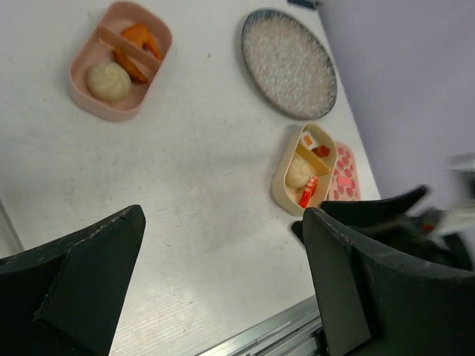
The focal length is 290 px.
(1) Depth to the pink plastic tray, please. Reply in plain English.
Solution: The pink plastic tray has a depth from the camera of 402mm.
